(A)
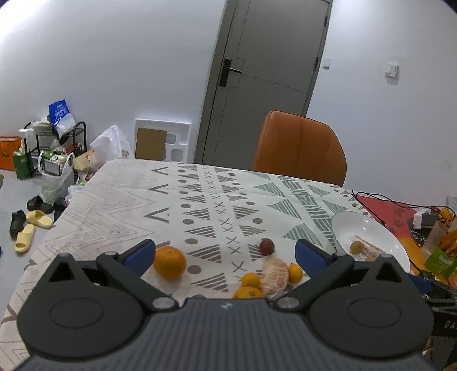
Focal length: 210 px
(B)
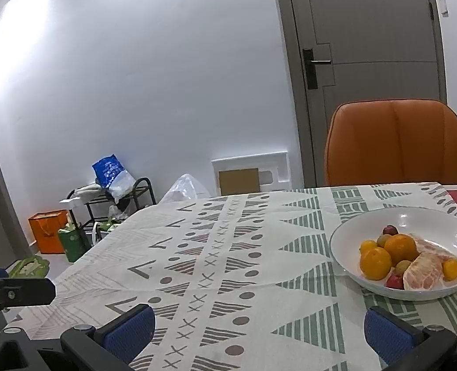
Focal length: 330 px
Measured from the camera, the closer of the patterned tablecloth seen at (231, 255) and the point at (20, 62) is the patterned tablecloth seen at (231, 255).
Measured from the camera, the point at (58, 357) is 74 millimetres away.
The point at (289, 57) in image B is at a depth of 1717 millimetres.
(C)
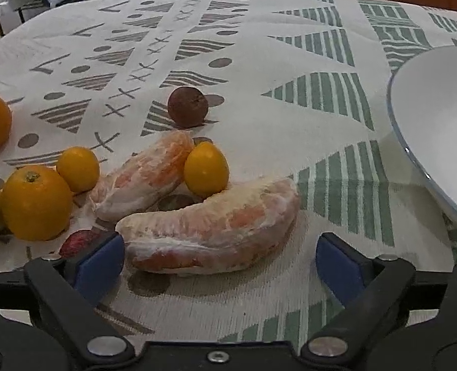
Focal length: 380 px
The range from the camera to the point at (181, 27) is 361 millimetres.
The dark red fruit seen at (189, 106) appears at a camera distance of 229 millimetres.
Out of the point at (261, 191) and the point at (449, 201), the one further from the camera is the point at (261, 191).
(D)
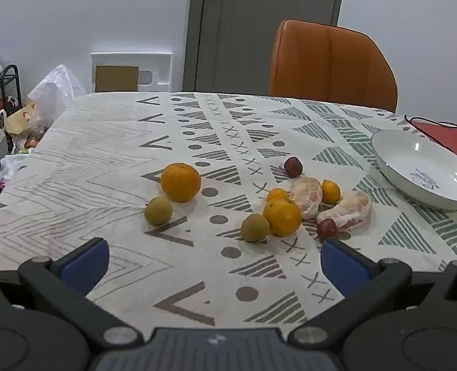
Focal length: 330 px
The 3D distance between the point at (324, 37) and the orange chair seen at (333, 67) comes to 98 millimetres.
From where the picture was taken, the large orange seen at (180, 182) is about 328 millimetres away.
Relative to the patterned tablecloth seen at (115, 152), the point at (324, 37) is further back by 497 millimetres.
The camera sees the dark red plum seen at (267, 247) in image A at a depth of 312 millimetres.
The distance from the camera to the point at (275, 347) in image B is 290 millimetres.
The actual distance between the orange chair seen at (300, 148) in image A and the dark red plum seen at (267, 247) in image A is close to 664 millimetres.
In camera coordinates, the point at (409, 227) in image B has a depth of 416 millimetres.
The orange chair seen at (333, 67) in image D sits 929 millimetres from the camera.
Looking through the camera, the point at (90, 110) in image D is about 506 millimetres away.
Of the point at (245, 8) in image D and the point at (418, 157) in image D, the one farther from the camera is the point at (245, 8) in image D.
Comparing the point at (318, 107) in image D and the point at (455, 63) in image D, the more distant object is the point at (455, 63) in image D.
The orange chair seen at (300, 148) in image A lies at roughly 864 millimetres from the camera.
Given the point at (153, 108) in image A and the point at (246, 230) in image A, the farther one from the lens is the point at (153, 108) in image A.
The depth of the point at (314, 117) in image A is 1613 millimetres.
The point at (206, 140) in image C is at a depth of 226 millimetres.
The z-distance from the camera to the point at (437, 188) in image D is 430 millimetres.
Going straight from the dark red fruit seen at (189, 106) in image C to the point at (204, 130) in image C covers 18 millimetres.
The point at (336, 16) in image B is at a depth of 1572 millimetres.
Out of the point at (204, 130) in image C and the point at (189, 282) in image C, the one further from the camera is the point at (204, 130) in image C.
